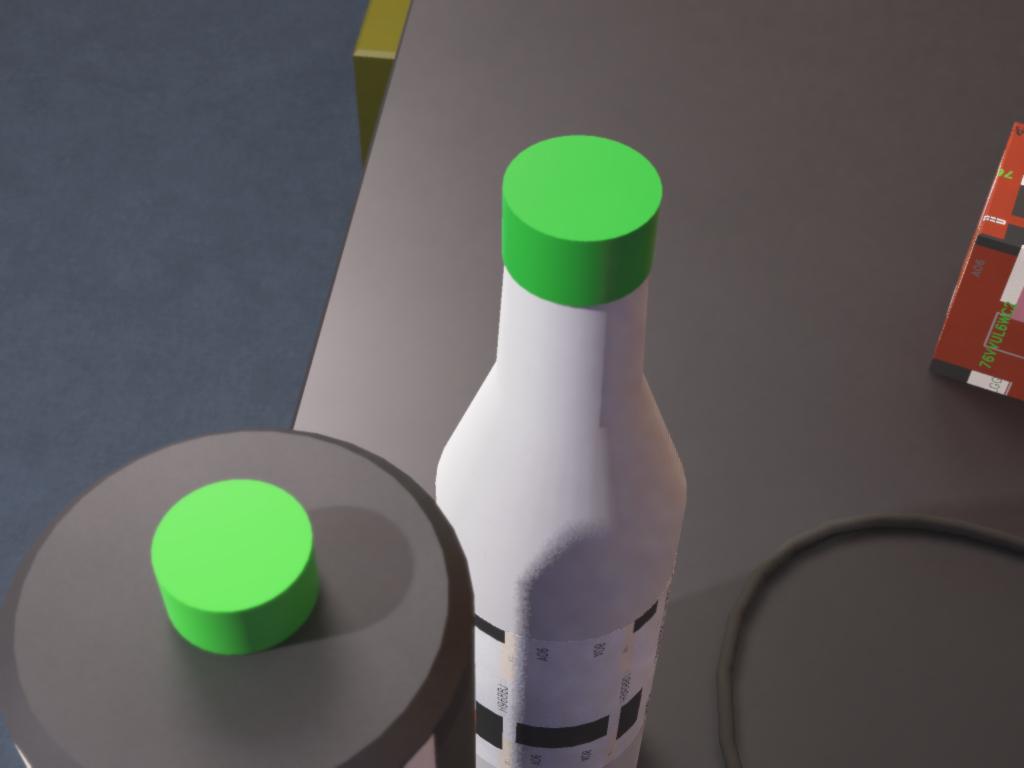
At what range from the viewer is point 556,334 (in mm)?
271

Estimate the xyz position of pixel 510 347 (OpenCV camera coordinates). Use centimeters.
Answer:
(0.0, -0.7, 28.3)

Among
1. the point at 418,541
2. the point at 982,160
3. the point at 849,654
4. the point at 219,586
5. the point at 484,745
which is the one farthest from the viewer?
the point at 982,160

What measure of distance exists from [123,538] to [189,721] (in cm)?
3.5

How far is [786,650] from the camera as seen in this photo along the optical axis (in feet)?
1.51

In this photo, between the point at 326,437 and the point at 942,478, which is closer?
the point at 326,437

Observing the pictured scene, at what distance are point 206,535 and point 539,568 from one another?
0.384 ft

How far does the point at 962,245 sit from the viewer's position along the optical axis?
58.9 cm

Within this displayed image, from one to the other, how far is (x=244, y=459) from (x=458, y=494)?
3.63 inches

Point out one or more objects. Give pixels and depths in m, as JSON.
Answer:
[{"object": "bottle", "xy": [568, 469], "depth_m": 0.296}]

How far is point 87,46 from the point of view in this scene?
2.04 m

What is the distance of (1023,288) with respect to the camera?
0.49 metres

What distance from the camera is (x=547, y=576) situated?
0.31 meters

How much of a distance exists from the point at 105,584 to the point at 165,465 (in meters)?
0.02

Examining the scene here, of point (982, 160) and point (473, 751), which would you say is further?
point (982, 160)

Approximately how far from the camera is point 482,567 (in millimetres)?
316

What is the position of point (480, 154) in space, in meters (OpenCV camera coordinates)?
(-0.014, -0.103, 0.622)

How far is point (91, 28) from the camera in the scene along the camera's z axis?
81.40 inches
